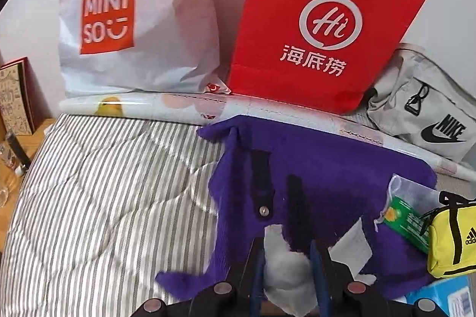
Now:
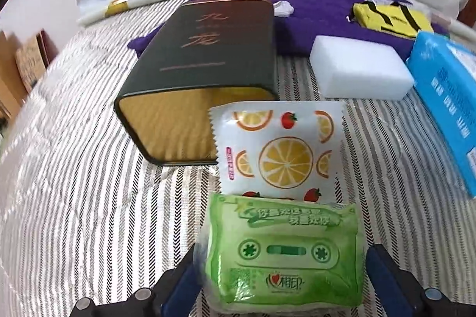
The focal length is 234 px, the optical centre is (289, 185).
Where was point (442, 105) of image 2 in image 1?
out of view
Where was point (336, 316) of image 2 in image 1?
out of view
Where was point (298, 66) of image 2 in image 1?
hidden
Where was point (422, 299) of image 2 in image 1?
on the gripper
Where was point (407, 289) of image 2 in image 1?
on the gripper
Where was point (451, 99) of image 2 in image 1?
out of view
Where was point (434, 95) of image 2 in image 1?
out of view
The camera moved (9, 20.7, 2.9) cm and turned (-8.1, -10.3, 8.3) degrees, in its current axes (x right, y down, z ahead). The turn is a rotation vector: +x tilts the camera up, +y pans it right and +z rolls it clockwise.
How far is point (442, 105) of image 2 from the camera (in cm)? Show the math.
Match in image 1: out of view, so can't triangulate
Depth by eye ≈ 16.4 cm
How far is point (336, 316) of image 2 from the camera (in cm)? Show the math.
Match in image 1: out of view, so can't triangulate
Depth by eye ≈ 10.9 cm
